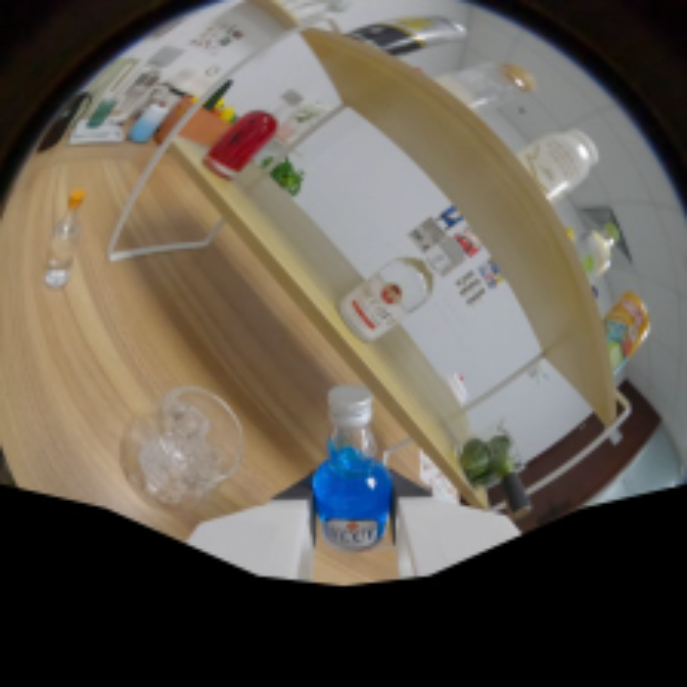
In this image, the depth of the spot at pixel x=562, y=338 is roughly 21.5 cm.
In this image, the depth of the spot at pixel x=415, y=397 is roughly 22.2 cm.
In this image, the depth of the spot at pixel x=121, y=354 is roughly 18.0 cm.
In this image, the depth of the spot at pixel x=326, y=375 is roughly 45.7 cm.
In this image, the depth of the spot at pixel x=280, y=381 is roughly 35.3 cm.
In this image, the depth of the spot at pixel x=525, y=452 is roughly 219.6 cm.
